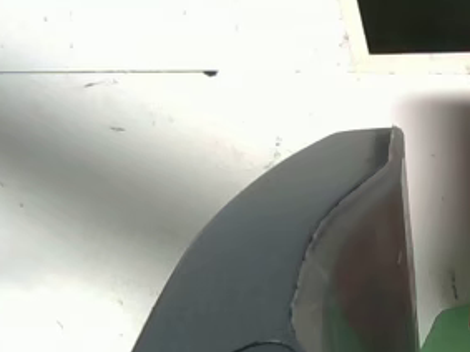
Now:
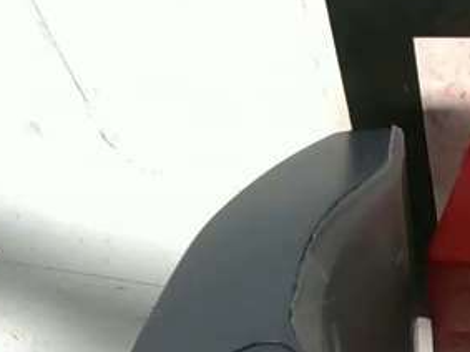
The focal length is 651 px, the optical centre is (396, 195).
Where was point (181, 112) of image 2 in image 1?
out of view
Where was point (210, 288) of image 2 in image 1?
on the gripper
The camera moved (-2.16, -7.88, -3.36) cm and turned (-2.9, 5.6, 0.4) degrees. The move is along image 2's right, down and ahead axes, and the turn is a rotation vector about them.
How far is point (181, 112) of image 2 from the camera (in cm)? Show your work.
In image 1: out of view, so can't triangulate
Depth ≈ 16.8 cm
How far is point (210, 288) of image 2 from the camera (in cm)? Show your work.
In image 1: it moves with the camera, so can't triangulate
Depth ≈ 8.5 cm
